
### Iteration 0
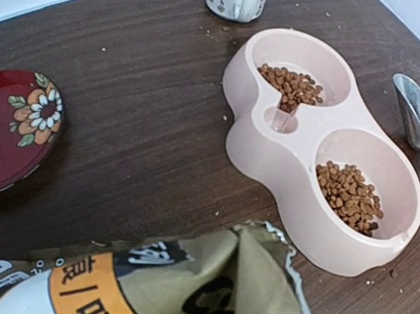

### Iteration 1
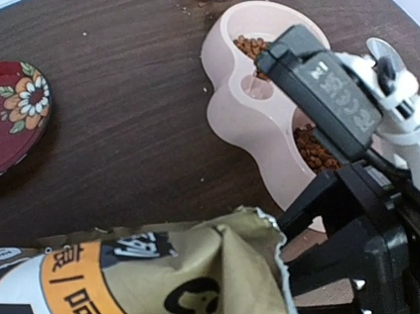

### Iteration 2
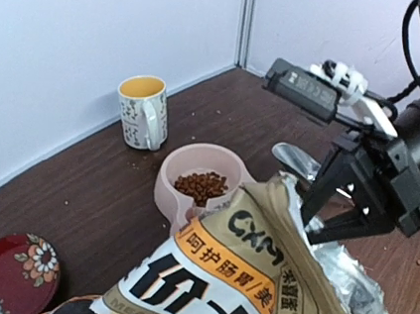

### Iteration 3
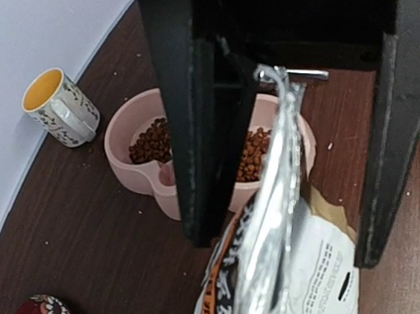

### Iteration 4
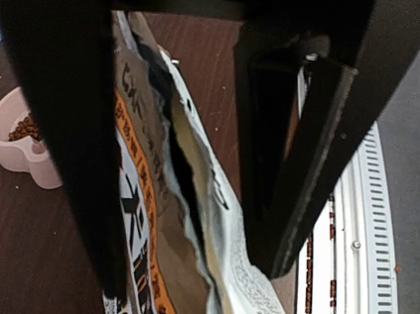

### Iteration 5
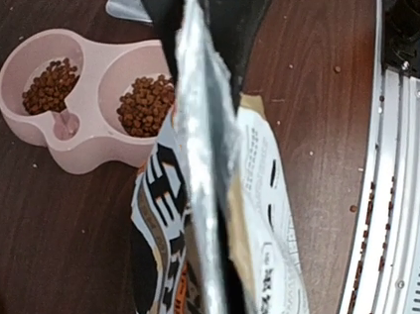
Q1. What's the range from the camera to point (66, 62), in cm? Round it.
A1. About 43 cm

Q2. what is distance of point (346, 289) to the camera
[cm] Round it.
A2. About 35 cm

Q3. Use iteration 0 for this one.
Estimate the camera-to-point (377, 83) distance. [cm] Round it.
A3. About 46 cm

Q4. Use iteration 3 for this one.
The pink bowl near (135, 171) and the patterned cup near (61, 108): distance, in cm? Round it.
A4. About 17 cm

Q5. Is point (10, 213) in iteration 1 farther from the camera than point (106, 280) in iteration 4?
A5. Yep

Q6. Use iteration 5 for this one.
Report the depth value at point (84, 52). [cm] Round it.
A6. About 39 cm

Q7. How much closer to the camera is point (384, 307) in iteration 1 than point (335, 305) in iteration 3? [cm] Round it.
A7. 4 cm

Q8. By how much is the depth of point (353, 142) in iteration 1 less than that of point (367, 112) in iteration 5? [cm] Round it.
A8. 30 cm

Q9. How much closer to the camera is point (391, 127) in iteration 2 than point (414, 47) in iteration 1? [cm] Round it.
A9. 32 cm

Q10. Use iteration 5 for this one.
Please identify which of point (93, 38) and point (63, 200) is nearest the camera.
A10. Point (63, 200)

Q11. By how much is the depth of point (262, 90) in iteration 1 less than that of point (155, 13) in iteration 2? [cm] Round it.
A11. 35 cm

